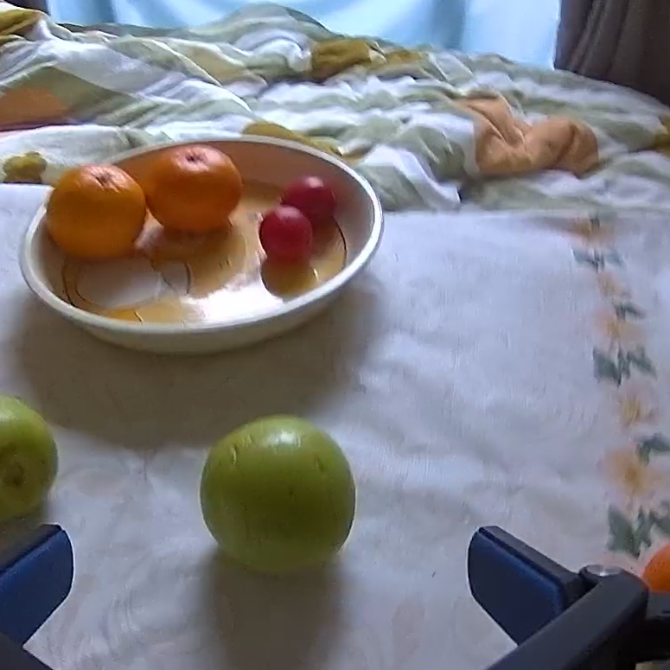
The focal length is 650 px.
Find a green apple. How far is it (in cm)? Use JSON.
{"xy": [279, 481], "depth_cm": 20.2}
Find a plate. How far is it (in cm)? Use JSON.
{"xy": [188, 294], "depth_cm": 33.3}
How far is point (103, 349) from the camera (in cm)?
31.2
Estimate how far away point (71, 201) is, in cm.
32.7
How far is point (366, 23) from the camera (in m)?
1.353
